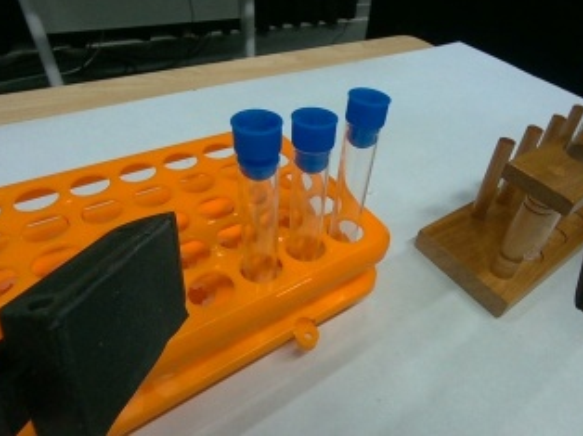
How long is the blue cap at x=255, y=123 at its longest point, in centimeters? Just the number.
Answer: 2
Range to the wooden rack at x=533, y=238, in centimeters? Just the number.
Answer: 21
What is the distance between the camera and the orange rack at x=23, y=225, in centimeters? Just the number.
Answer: 17
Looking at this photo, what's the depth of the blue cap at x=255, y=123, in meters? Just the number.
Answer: 0.13
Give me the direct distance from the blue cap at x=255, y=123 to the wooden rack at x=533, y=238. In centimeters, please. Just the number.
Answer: 16
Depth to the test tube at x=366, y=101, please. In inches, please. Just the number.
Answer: 6
